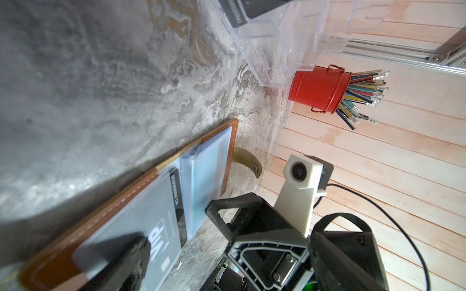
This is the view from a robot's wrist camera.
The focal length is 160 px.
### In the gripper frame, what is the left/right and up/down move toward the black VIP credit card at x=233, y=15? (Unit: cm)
The gripper should go 0.5 cm to the right and 11.2 cm up.

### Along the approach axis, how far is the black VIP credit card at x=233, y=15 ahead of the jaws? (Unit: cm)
That'd be 6.5 cm.

